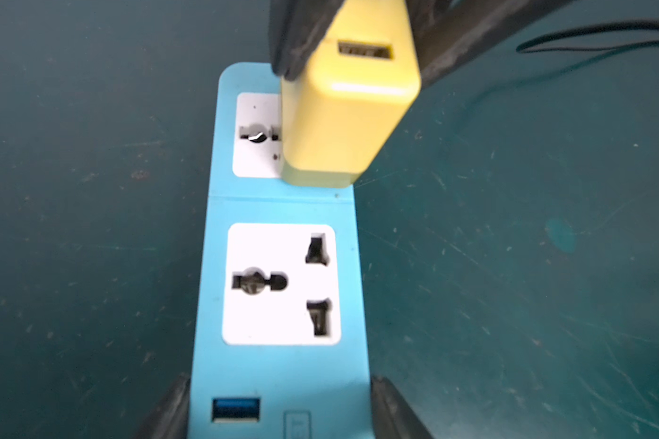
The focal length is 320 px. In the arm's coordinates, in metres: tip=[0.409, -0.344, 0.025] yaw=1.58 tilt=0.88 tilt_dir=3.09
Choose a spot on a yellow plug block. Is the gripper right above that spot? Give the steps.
Yellow plug block: pixel (354, 90)
Where the gripper would land: (283, 397)
Offset right in the image ≈ 0.012 m
Offset up in the image ≈ 0.058 m
Image right, in the arm's axes = (cos(yaw), sin(yaw)) = (cos(1.58), sin(1.58)) = (-0.009, 1.000)
Image up, in the arm's axes = (-sin(yaw), cos(yaw)) = (-1.000, -0.009)
Move = offset right × image right + offset up × image up = 0.012 × (-0.009, 1.000) + 0.058 × (-1.000, -0.009) = (-0.058, 0.011) m
Target = tip + move = (0.409, -0.344) + (-0.058, 0.011) = (0.351, -0.333) m
Distance to move = √((-0.058)² + 0.011²) = 0.059 m
Lined up (within 0.02 m)? 0.059 ≥ 0.02, so no
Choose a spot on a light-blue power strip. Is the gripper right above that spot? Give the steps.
Light-blue power strip: pixel (279, 435)
Where the gripper would land: (283, 397)
Offset right in the image ≈ -0.002 m
Offset up in the image ≈ -0.006 m
Image right, in the arm's axes = (cos(yaw), sin(yaw)) = (cos(1.58), sin(1.58)) = (-0.009, 1.000)
Image up, in the arm's axes = (-sin(yaw), cos(yaw)) = (-1.000, -0.009)
Move = offset right × image right + offset up × image up = -0.002 × (-0.009, 1.000) + (-0.006) × (-1.000, -0.009) = (0.006, -0.002) m
Target = tip + move = (0.409, -0.344) + (0.006, -0.002) = (0.415, -0.346) m
Distance to move = √(0.006² + (-0.002)²) = 0.006 m
Lined up (within 0.02 m)? 0.006 < 0.02, so yes
